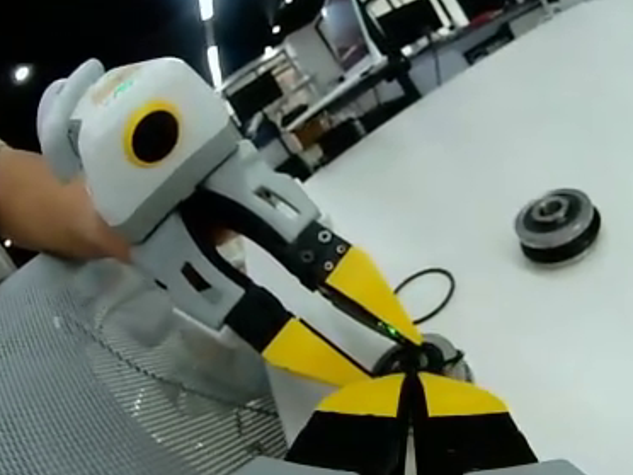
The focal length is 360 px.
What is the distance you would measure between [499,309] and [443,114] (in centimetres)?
40.9

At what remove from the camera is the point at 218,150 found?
0.547 ft

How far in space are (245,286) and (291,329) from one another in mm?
27

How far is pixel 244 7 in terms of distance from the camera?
11.551 ft

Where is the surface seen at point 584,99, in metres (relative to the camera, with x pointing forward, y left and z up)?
(0.245, -0.242, 0.126)

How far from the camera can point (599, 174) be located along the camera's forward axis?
0.163m

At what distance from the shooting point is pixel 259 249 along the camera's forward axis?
19.08 inches

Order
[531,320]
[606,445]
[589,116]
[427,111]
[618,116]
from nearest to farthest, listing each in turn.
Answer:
[606,445]
[531,320]
[618,116]
[589,116]
[427,111]

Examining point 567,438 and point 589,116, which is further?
point 589,116

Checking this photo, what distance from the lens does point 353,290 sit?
0.469 feet

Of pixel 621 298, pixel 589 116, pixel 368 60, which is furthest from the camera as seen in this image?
pixel 368 60

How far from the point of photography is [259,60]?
4.411 m

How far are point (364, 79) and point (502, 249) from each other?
2.096 feet

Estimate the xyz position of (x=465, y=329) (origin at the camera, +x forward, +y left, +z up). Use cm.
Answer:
(15.5, -6.7, -4.5)

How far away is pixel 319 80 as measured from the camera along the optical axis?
4.319 metres

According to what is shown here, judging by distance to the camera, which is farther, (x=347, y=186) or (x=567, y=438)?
(x=347, y=186)

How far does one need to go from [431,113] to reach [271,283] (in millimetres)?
378

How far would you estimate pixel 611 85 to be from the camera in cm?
22.9

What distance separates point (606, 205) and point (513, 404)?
0.119m

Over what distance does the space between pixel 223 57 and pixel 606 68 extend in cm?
490.8

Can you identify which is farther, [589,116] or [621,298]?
[589,116]

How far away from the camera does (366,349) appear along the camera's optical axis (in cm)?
19.1

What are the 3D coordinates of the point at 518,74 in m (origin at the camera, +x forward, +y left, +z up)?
(0.433, -0.292, 0.244)
